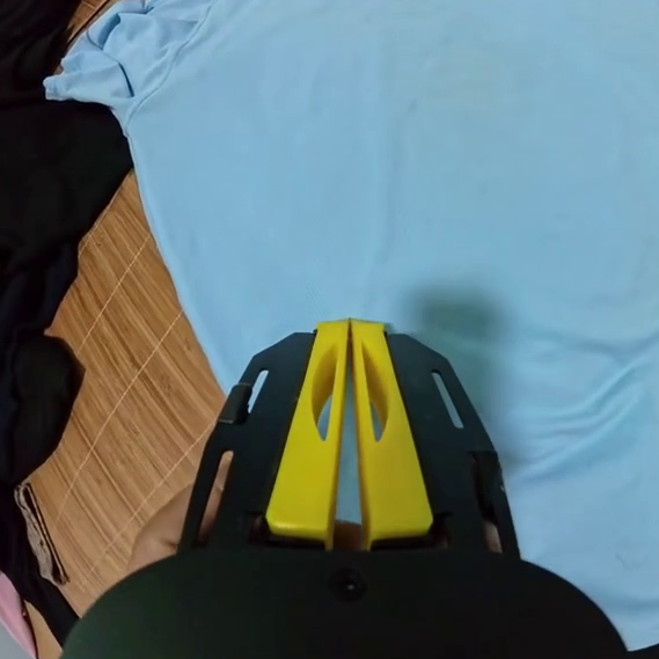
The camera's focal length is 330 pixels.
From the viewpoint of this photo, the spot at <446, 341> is 0.159 m away.
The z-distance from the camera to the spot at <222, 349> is 0.192 m.
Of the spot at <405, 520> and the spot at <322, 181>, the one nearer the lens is the spot at <405, 520>.
